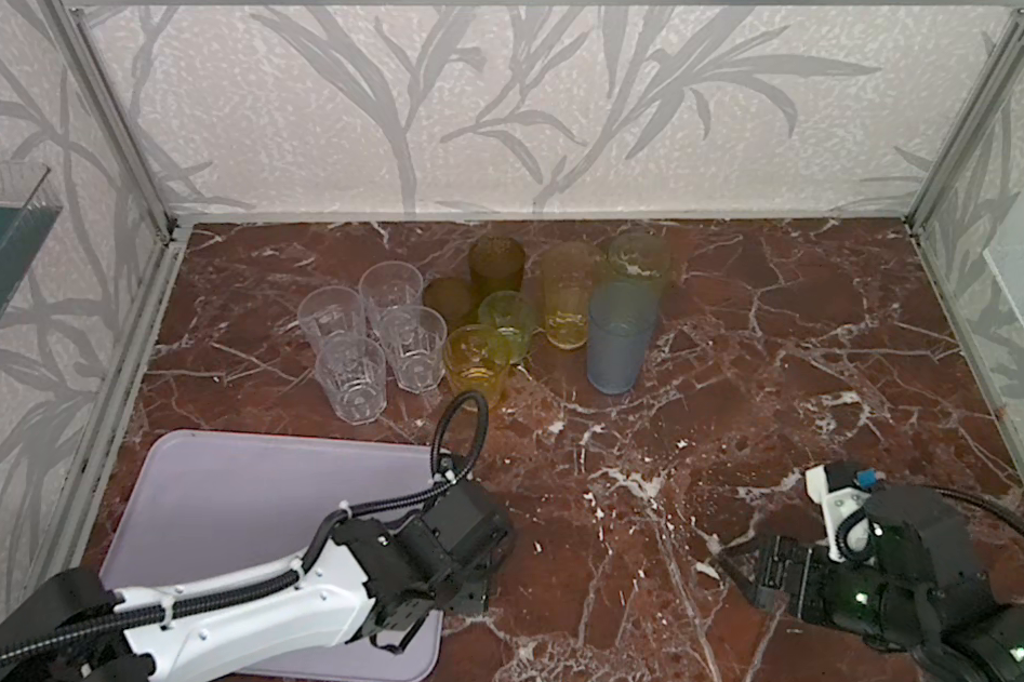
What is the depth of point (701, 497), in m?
0.947
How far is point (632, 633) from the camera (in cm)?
84.8
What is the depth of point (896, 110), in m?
1.145
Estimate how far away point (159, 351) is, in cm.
108.7
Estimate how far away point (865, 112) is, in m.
1.150
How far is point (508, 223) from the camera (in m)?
1.242
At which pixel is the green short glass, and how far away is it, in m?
(508, 317), 1.063 m
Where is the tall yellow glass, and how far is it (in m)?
(567, 288), 1.014 m
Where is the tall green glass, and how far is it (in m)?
(642, 251), 1.226 m
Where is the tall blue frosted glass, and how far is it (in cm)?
(621, 331), 100.0 cm
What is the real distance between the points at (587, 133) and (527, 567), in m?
0.617
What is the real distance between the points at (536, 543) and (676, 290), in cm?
43.2
